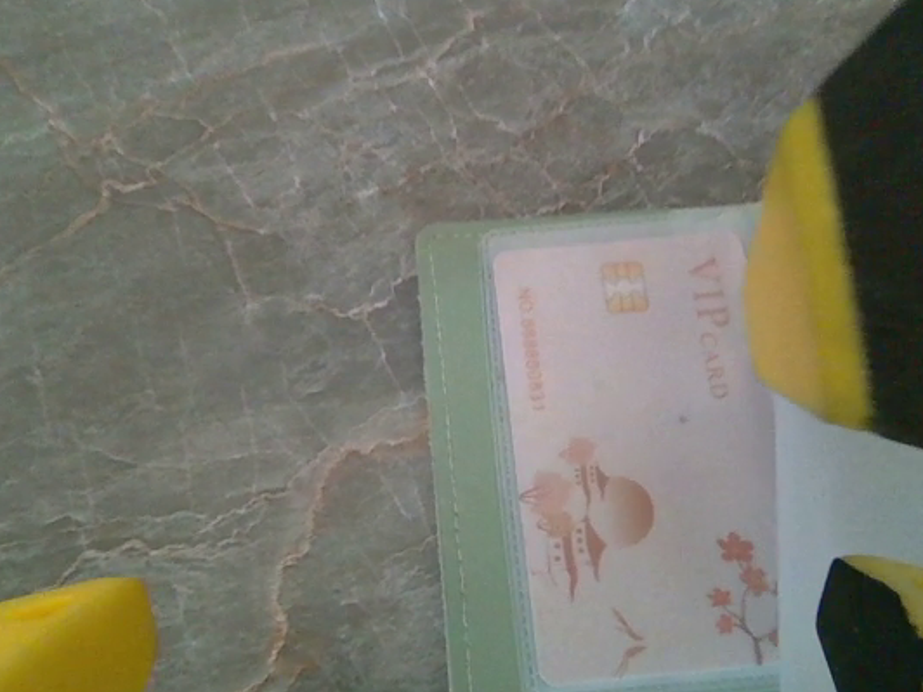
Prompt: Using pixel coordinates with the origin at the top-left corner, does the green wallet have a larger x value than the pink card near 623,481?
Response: No

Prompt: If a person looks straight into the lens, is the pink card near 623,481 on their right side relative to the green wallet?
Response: No

